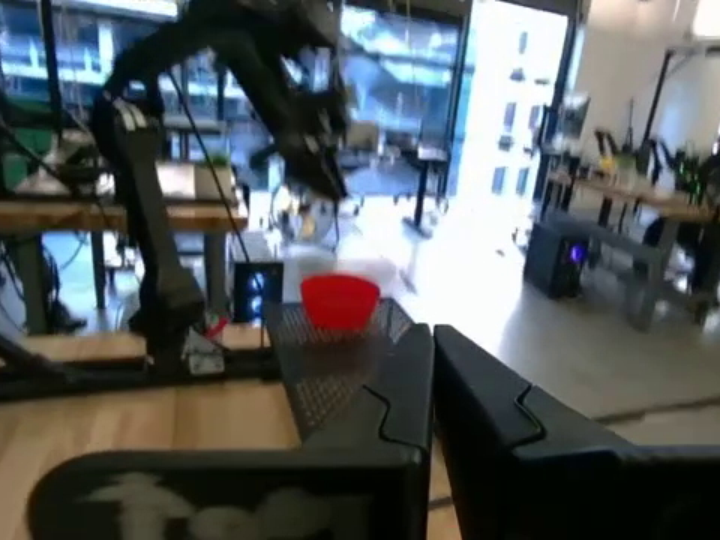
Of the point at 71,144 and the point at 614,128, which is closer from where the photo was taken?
the point at 71,144

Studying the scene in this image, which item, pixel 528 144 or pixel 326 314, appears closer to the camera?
pixel 326 314

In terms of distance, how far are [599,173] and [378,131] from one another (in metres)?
2.20

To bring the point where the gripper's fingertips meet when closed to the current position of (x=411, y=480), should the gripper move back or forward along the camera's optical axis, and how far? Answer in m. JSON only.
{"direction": "back", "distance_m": 0.075}

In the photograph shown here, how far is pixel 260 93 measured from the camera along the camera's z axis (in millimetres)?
541

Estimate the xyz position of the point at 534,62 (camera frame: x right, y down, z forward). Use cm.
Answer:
(181.7, -215.9, 492.0)

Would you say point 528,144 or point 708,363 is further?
point 528,144

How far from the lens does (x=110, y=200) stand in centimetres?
166.0

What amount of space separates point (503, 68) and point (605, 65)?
993 mm

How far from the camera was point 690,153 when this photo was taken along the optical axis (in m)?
3.17

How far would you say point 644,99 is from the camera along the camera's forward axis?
4.22 meters

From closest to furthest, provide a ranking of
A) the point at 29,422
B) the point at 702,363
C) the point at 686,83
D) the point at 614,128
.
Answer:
the point at 29,422
the point at 702,363
the point at 686,83
the point at 614,128

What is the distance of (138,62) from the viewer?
2.095 ft

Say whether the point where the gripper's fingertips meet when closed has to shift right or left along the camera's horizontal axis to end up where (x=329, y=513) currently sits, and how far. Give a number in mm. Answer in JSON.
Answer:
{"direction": "left", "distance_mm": 21}

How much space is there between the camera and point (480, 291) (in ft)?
11.87

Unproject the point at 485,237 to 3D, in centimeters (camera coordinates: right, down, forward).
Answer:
(129.3, -33.3, 495.4)

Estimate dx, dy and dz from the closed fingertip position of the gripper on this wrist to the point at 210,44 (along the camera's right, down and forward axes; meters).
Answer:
(-0.185, -0.271, 0.449)

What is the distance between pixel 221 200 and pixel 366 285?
1.25 metres

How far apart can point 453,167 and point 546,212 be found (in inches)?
61.13

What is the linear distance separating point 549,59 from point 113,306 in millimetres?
4633

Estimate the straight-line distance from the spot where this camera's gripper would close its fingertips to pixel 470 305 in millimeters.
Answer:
3342

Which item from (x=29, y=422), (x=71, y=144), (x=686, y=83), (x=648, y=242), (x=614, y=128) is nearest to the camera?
(x=29, y=422)

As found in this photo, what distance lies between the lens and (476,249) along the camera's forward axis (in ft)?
15.10

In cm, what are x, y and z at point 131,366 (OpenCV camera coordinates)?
(-35.5, 15.1, 78.7)

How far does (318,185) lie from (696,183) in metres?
3.47

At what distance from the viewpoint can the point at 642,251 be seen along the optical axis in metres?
3.15

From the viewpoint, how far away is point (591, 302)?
3622 millimetres
